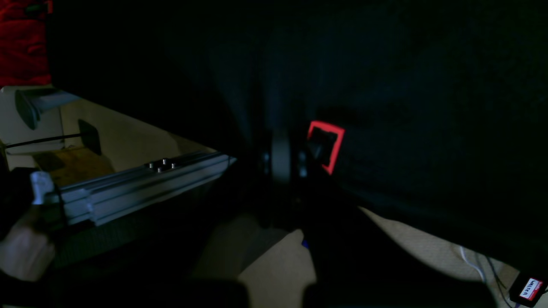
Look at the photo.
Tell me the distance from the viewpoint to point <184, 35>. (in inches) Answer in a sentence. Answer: The estimated depth of point <184, 35> from the camera is 11.0in.
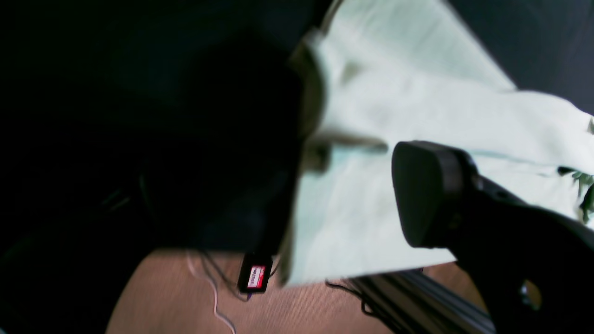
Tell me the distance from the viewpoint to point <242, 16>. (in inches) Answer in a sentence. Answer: The estimated depth of point <242, 16> from the camera is 4.7in.
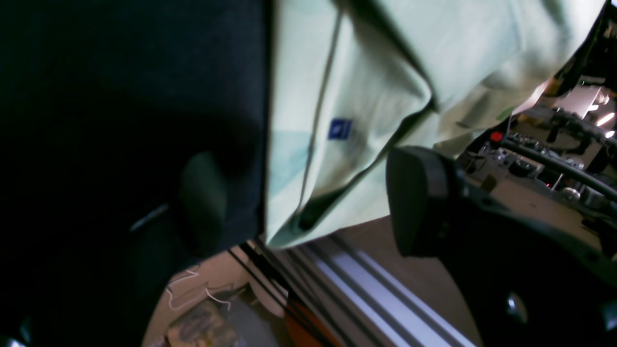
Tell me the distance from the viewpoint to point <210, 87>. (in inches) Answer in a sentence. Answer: The estimated depth of point <210, 87> from the camera is 3.6in.
